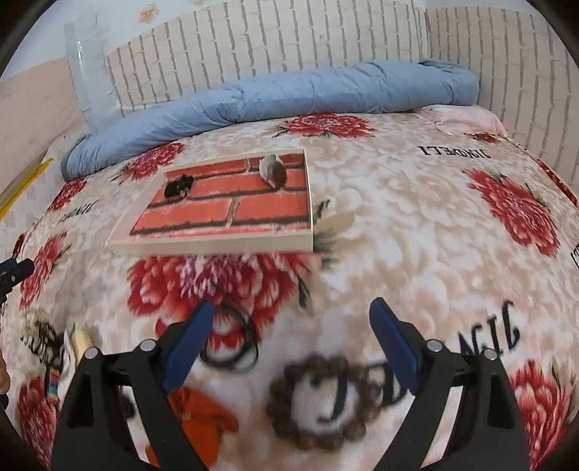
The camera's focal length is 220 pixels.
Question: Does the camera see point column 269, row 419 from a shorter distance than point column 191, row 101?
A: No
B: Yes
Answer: B

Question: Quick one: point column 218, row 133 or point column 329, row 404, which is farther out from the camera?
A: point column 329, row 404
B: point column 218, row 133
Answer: B

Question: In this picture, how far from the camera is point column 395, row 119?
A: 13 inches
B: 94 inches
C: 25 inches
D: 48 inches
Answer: C

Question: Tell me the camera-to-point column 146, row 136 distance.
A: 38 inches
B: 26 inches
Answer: B

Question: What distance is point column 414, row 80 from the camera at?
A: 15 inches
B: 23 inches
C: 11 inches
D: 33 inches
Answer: B

